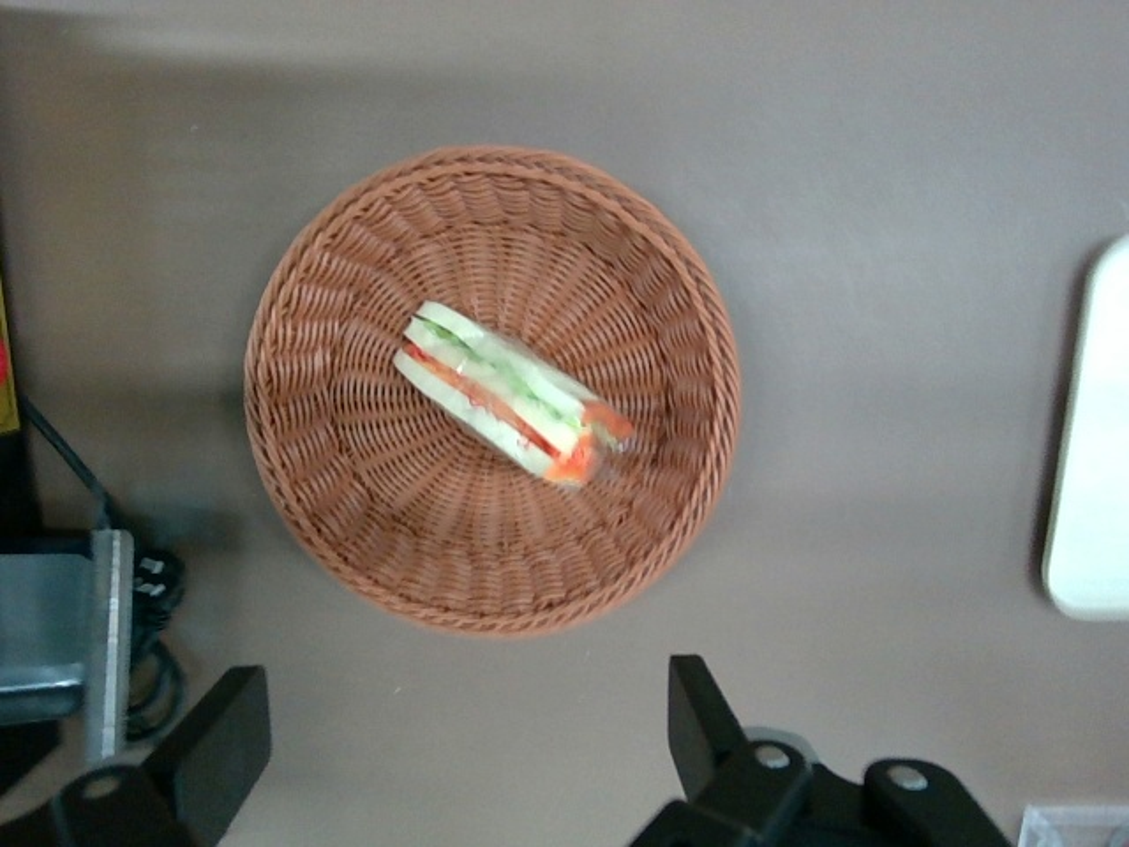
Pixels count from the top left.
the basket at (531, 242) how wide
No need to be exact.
289 mm
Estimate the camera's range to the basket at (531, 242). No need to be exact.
430 mm
